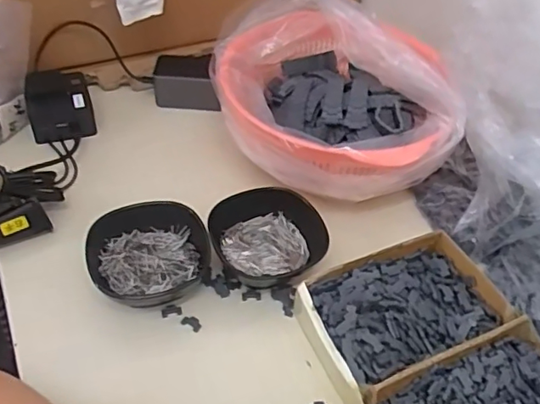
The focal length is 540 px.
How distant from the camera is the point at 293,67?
65.3 centimetres

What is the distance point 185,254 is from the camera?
1.684 ft

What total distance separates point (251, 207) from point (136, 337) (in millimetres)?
169

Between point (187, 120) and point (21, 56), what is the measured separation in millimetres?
210

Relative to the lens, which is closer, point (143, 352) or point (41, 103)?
point (143, 352)

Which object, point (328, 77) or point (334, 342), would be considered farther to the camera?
point (328, 77)

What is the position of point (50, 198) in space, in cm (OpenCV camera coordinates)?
(-22.7, -0.4, 56.2)

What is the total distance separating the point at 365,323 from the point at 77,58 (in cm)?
49.6

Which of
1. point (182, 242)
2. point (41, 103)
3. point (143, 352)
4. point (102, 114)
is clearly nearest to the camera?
point (143, 352)

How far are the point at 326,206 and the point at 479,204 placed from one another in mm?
157

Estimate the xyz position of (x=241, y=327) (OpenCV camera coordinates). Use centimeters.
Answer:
(-2.6, 11.4, 49.6)

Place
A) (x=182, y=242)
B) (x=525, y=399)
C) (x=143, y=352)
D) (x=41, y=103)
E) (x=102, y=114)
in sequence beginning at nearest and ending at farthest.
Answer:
(x=525, y=399)
(x=143, y=352)
(x=182, y=242)
(x=41, y=103)
(x=102, y=114)

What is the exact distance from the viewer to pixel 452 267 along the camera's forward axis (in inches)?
20.59

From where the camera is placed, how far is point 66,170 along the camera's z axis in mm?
606

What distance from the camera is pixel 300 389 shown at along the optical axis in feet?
1.490

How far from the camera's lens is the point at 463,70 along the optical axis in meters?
0.564

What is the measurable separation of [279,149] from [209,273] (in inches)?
5.45

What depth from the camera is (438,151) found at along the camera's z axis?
523 millimetres

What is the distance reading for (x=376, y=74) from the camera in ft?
1.992

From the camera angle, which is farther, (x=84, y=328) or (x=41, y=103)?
(x=41, y=103)

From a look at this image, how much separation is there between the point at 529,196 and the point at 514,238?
48 millimetres

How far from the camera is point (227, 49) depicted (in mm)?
604

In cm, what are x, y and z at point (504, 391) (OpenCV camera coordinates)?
(17.8, 14.4, 41.3)
